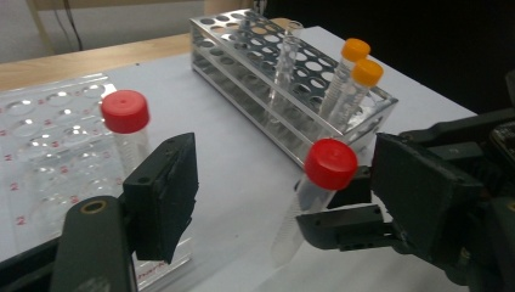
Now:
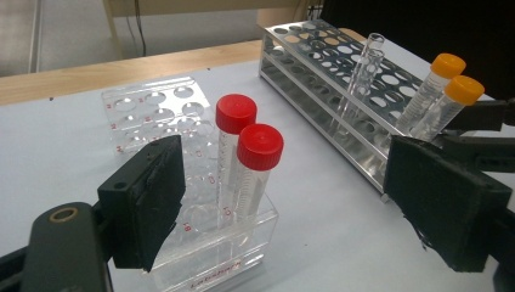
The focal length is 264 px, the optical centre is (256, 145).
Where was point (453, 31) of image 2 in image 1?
[385, 19]
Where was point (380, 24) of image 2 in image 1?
[322, 14]
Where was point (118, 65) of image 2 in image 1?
[32, 63]
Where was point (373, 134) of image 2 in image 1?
[300, 120]
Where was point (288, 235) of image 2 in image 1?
[219, 228]
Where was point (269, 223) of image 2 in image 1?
hidden
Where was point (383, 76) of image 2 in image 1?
[307, 62]
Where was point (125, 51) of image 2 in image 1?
[59, 49]
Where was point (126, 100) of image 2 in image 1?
[25, 102]
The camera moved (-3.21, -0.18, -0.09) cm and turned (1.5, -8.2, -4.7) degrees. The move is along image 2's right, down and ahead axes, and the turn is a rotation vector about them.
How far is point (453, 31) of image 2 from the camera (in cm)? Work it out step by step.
In image 1: (385, 19)
Lens distortion: small
Without the rotation = (385, 19) rotated by (-1.5, 8.2, 4.7) degrees = (444, 30)
Disparity in x = 444 − 453 = -9 px, too small to triangulate
Estimated depth ≈ 93.8 cm
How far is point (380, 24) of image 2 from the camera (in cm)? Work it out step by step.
In image 1: (322, 14)
Lens distortion: small
Without the rotation = (322, 14) rotated by (-1.5, 8.2, 4.7) degrees = (374, 24)
Disparity in x = 374 − 380 = -6 px, too small to triangulate
Estimated depth ≈ 118.3 cm
